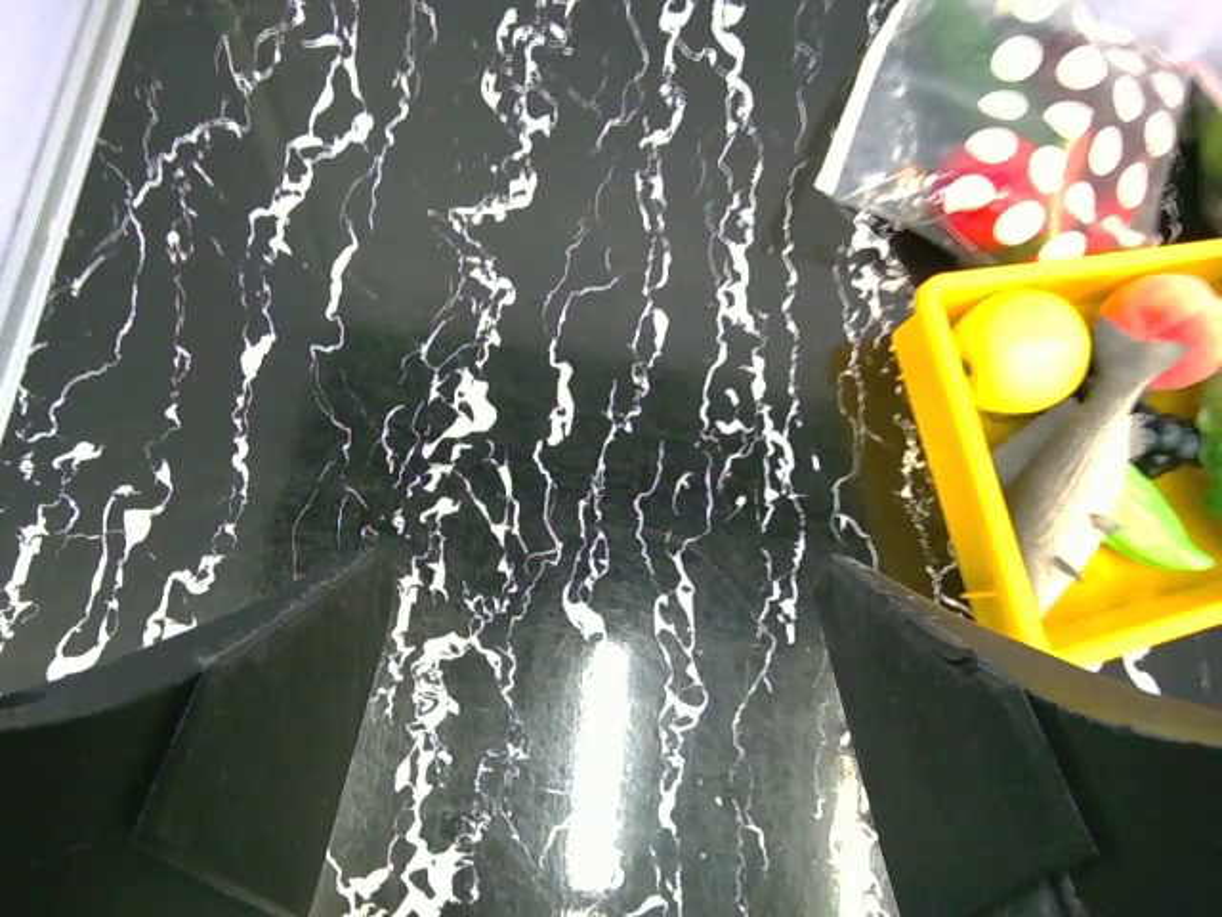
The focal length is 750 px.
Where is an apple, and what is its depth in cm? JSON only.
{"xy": [1024, 342], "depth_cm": 45.5}
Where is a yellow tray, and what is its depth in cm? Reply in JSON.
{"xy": [1127, 606], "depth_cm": 49.4}
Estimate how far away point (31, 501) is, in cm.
38.2
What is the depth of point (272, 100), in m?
0.457
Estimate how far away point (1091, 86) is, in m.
0.496
